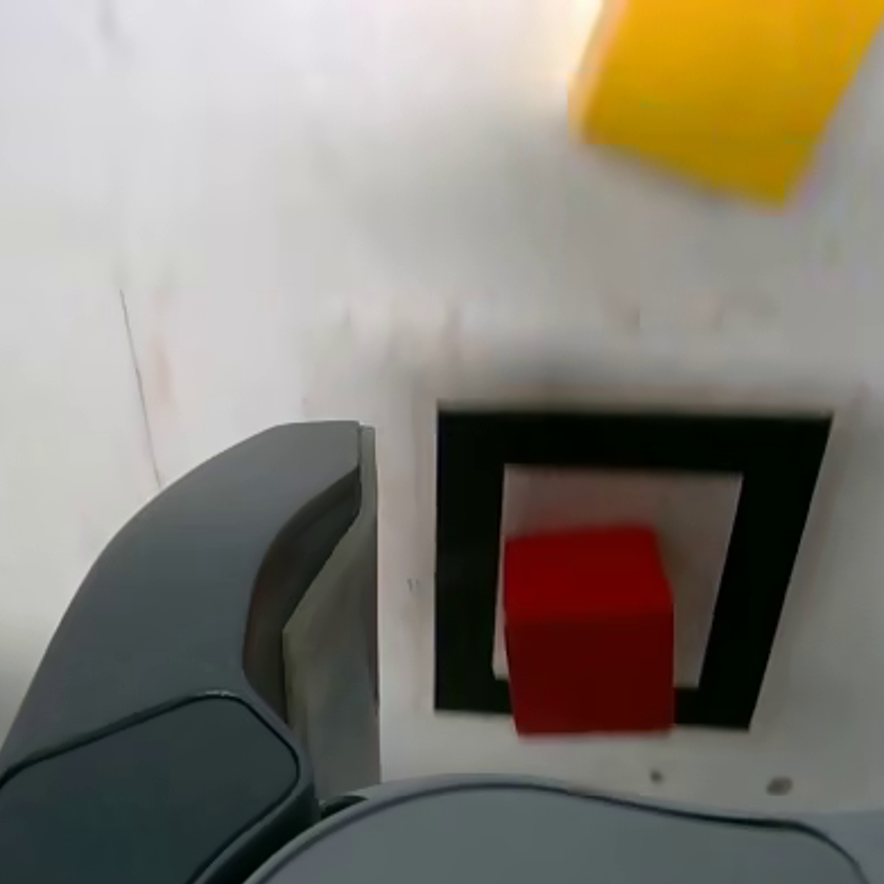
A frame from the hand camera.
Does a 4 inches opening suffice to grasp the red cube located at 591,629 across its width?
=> yes
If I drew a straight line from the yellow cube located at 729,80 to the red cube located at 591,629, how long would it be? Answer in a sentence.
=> The direct distance between the yellow cube located at 729,80 and the red cube located at 591,629 works out to 4.6 inches.
